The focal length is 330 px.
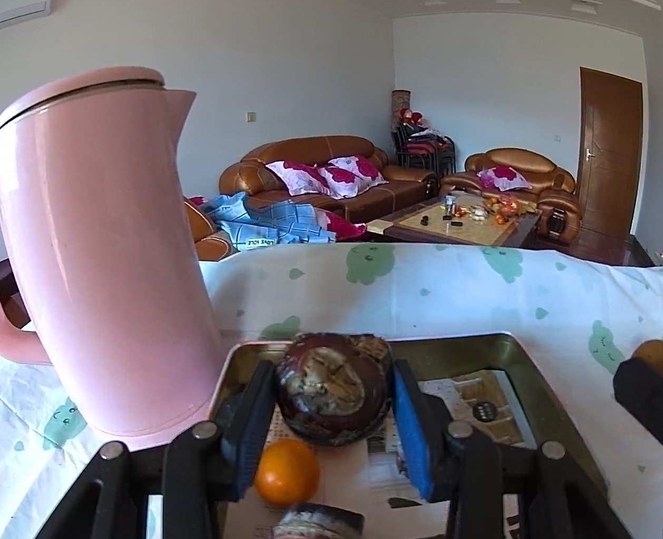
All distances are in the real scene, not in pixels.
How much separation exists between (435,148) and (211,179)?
2603mm

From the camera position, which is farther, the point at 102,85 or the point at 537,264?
the point at 537,264

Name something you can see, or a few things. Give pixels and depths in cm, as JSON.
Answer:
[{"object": "tall pink kettle", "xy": [94, 263], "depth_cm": 13.5}, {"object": "dark brown wrinkled fruit", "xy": [334, 388], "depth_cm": 9.7}, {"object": "orange", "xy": [287, 472], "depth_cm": 13.4}, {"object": "pink tin tray", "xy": [552, 419], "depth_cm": 14.5}]

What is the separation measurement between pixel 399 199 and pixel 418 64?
8.539 ft

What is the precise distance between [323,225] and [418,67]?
375.9 cm

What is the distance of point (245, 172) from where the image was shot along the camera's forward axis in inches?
92.12

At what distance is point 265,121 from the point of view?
268.5 cm

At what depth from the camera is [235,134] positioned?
8.187 ft

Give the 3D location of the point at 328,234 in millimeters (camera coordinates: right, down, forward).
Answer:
(-12, -145, 1358)

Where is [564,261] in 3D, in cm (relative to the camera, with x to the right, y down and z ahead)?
(24.4, -1.2, 27.5)

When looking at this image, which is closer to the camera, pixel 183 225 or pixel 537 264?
pixel 183 225

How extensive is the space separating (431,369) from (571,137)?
4.30 meters

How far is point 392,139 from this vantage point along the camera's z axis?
13.738 ft

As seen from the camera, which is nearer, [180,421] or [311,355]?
[311,355]

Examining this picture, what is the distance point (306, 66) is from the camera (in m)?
2.86

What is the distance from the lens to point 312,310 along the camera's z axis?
277 mm

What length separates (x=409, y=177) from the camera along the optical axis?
10.687 feet

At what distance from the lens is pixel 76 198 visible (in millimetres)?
118
